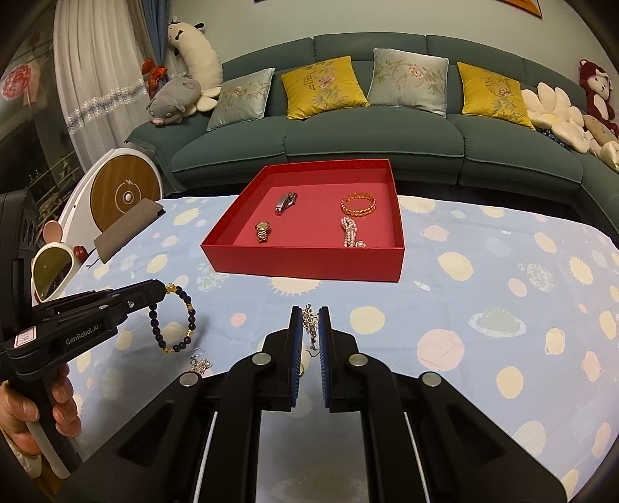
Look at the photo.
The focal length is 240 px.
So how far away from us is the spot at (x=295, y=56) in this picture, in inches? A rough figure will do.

Depth: 45 in.

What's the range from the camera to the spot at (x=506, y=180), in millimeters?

Somewhere near 657 mm.

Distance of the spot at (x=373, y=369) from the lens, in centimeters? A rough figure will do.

Roughly 7 cm.

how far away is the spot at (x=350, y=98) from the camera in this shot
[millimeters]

997 mm.

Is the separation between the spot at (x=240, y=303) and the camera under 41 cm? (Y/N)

Y

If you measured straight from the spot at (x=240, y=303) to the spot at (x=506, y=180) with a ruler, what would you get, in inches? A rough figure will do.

Somewhere around 39 in.

